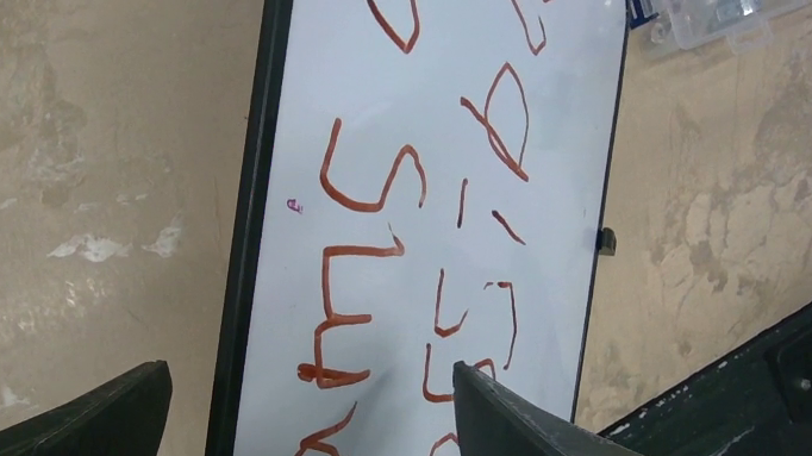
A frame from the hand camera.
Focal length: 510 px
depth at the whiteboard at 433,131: 17.3 centimeters
